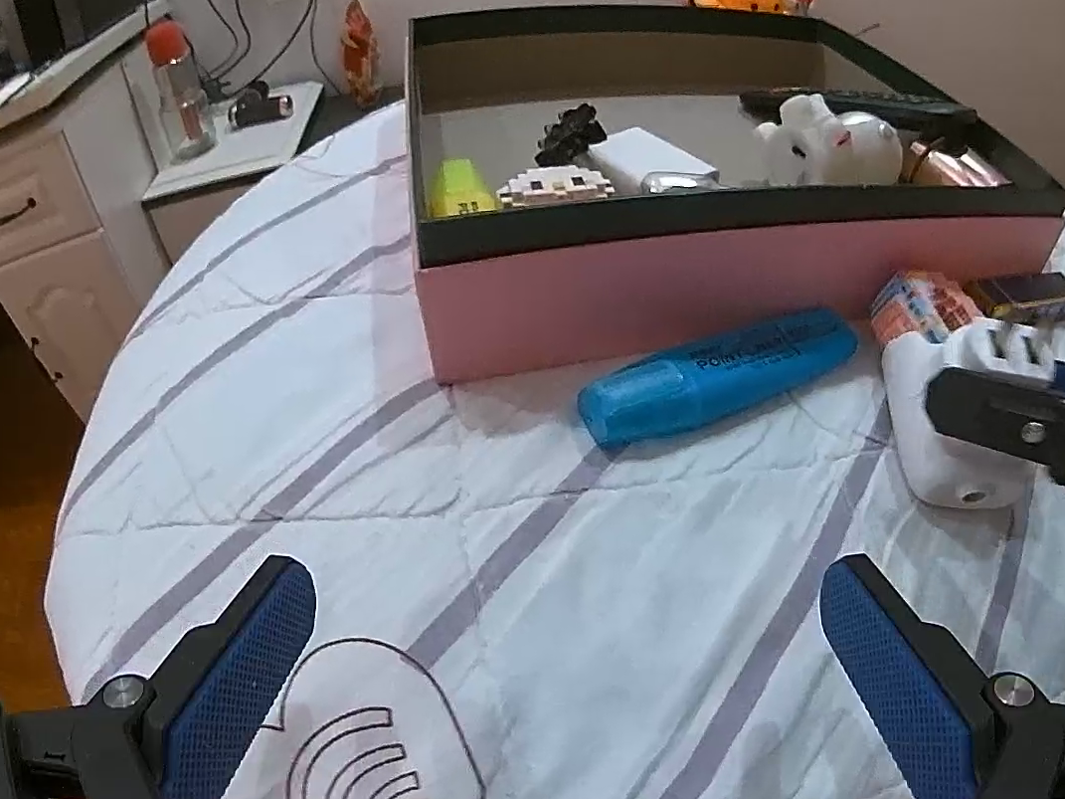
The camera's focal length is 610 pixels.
Question: which of the adapter and the white toy does the camera see from farther away
Answer: The white toy.

Question: Tell me the width of the blue highlighter in the real world. (in centimetres) Roughly is fine.
Answer: 3 cm.

Question: Give me the range from the camera to the blue highlighter. (in centimetres) Roughly is fine.
Answer: 18 cm.

